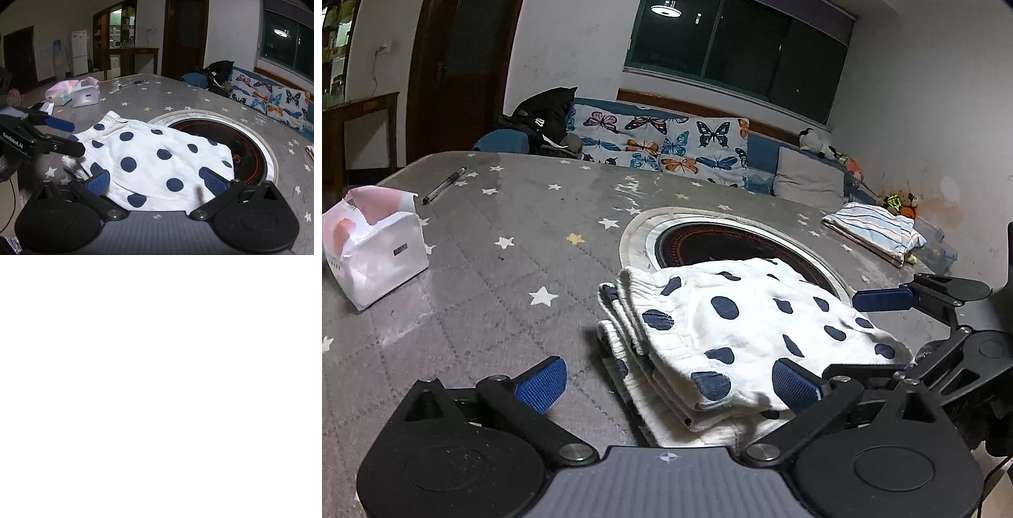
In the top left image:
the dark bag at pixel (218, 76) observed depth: 1.476m
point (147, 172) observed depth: 0.171m
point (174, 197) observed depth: 0.147m
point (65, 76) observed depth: 3.605m
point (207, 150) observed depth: 0.224m
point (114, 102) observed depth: 0.422m
